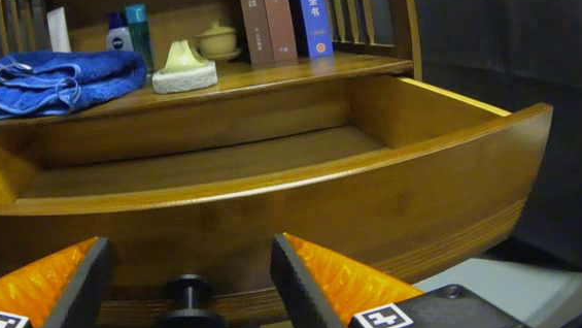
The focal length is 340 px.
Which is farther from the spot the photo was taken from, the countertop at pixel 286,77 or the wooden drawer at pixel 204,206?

The countertop.

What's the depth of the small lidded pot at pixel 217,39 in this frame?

Approximately 50.9 cm.

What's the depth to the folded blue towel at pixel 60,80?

Approximately 28.6 cm.

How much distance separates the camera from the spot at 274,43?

Approximately 48.3 cm.

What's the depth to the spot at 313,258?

Approximately 13.1 cm.

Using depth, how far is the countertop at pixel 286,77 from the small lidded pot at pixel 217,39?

Approximately 24.2 cm.

